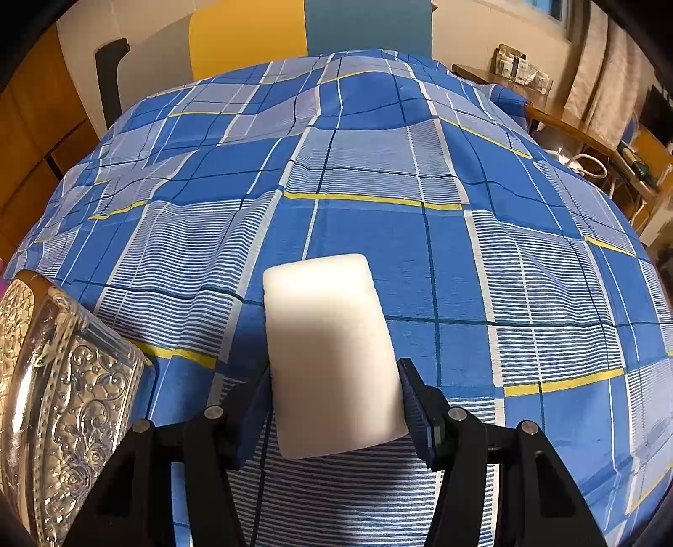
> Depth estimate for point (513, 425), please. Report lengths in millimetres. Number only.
115
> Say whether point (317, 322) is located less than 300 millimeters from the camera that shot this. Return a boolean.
True
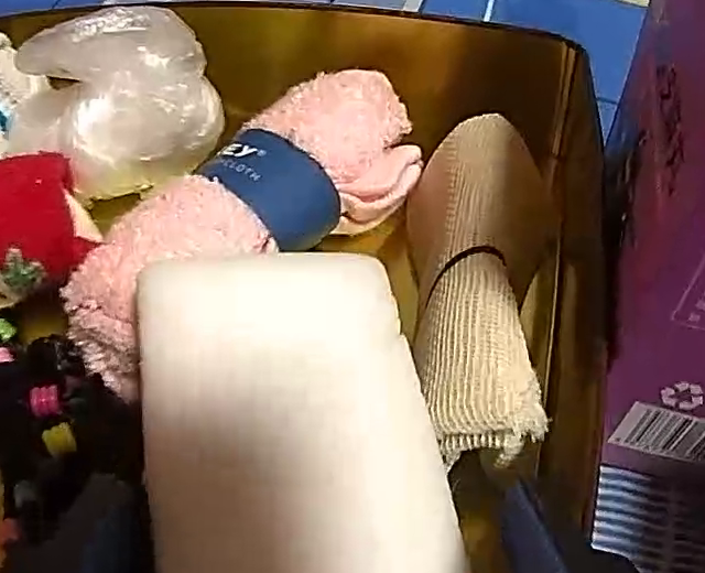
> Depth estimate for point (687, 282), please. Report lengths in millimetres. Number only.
110
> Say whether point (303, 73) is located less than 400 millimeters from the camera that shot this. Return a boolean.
True
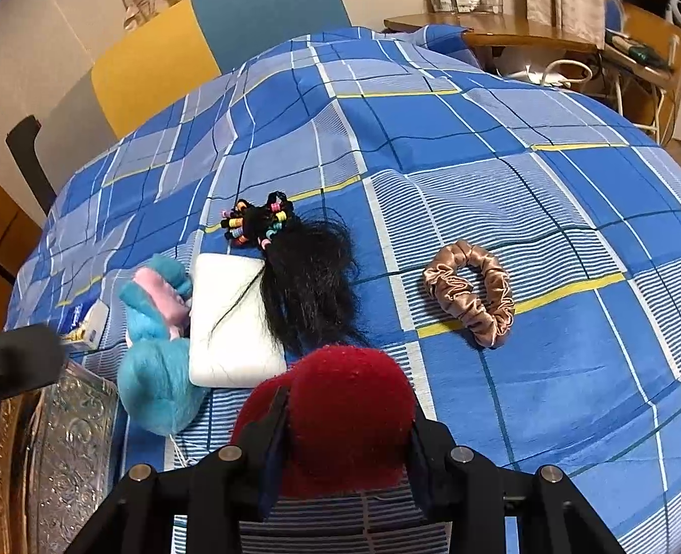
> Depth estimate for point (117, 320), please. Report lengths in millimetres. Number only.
257
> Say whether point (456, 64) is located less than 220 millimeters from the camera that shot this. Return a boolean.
False
